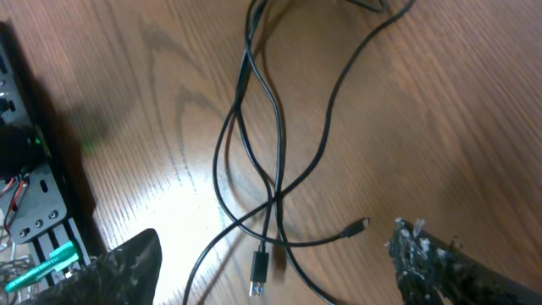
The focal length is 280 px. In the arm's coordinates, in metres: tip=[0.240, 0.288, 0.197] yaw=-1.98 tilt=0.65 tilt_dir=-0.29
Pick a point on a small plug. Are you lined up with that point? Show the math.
Small plug: at (356, 228)
Spot straight below the gripper: (286, 225)
Gap right in the picture ≈ 0.074 m
Gap up in the picture ≈ -0.002 m
Picture right, in the arm's axes = (cos(yaw), sin(yaw)) = (cos(-1.98), sin(-1.98)) = (-0.398, -0.917)
Picture up, in the arm's axes = (-sin(yaw), cos(yaw)) = (0.917, -0.398)
Move = gap right × picture right + gap up × picture up = 0.074 × (-0.398, -0.917) + (-0.002) × (0.917, -0.398) = (-0.031, -0.067) m
Goal = tip + move = (0.240, 0.288) + (-0.031, -0.067) = (0.209, 0.221) m
Length of the move = √((-0.031)² + (-0.067)²) = 0.074 m
Lined up (within 0.02 m)? 0.074 ≥ 0.02, so no
